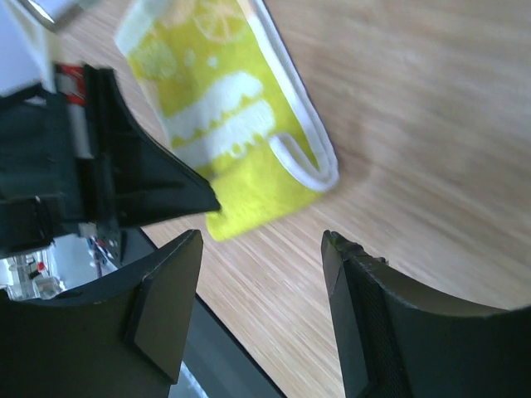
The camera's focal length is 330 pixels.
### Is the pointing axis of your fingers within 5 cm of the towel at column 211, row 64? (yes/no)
yes

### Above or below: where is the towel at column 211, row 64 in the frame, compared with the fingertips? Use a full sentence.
The towel at column 211, row 64 appears above the fingertips in the frame.

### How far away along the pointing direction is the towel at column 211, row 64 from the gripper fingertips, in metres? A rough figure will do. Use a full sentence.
Along the tool axis, the towel at column 211, row 64 sits beyond the tool tip by 0.13 m.

